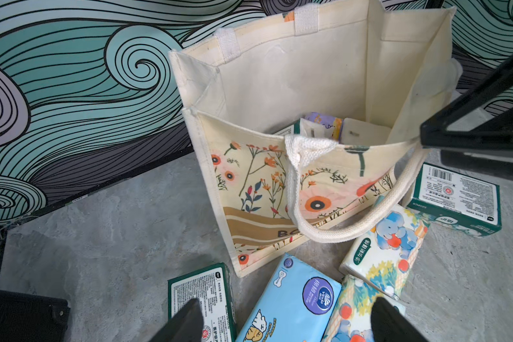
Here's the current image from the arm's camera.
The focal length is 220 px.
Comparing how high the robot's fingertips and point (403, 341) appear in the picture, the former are higher.
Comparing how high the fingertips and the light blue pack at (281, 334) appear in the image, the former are higher.
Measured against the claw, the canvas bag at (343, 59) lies right.
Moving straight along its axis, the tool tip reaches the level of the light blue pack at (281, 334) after 4.5 inches.
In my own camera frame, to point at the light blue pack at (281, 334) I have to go down.
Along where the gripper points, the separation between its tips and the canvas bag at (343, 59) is 13.1 inches.
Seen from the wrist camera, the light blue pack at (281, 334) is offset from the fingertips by 0.3 inches to the left.
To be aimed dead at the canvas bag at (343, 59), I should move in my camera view up.
